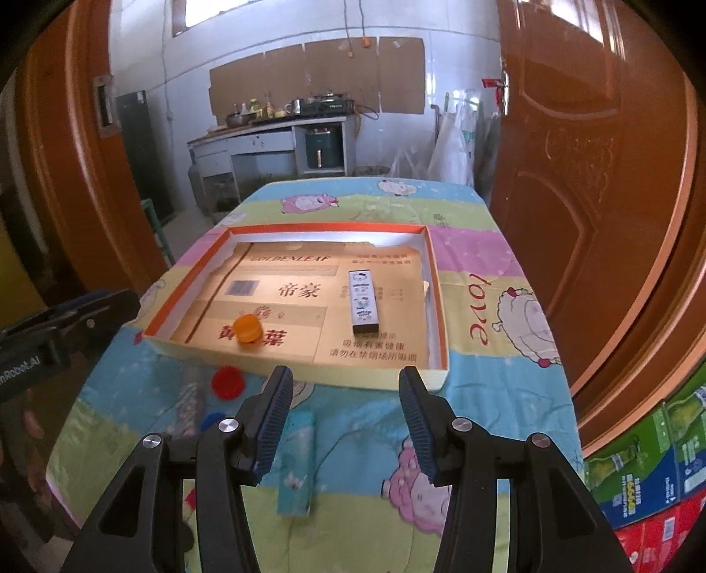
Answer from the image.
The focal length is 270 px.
the surface at 546,448 distance from lens = 0.056 m
viewer distance to the surface at 306,302 = 0.293 m
direct distance the surface at 471,180–the surface at 497,416 = 1.447 m
the surface at 410,186 distance from the surface at 306,302 = 0.428 m
measured depth of the surface at 471,180 = 1.282 m
closest between the surface at 510,252 and the surface at 497,416 = the surface at 497,416
